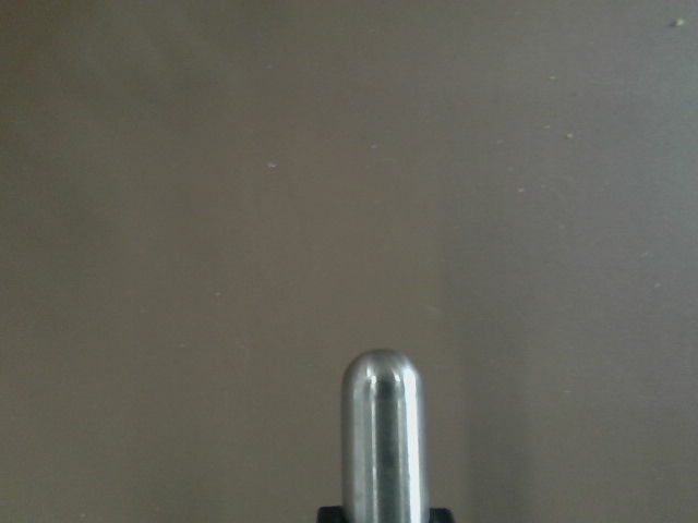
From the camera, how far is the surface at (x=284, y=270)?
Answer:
0.208 metres
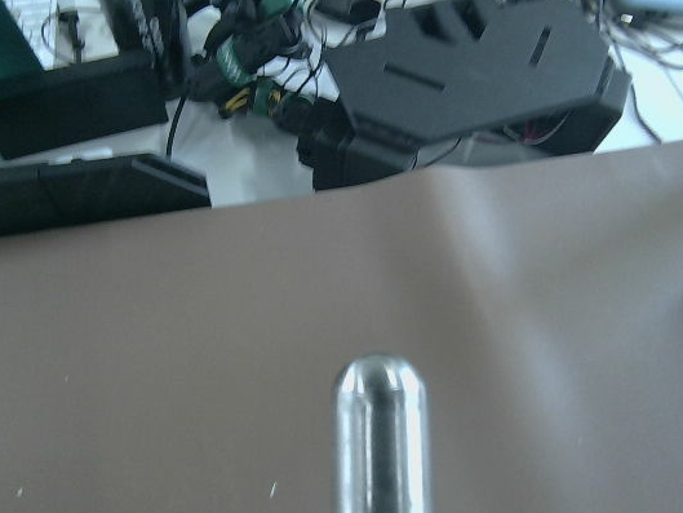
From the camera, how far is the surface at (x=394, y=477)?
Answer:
0.119 metres
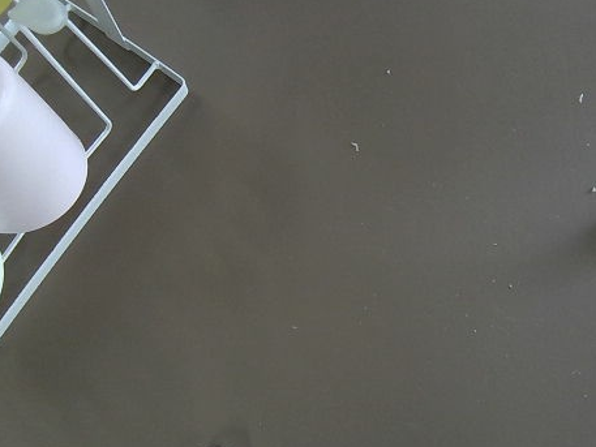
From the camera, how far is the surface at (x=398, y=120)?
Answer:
0.448 metres
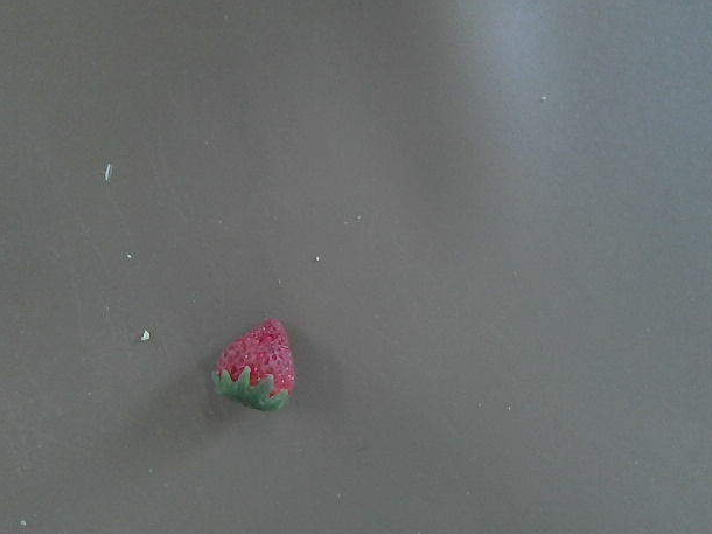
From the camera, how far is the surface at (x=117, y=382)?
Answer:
0.235 metres
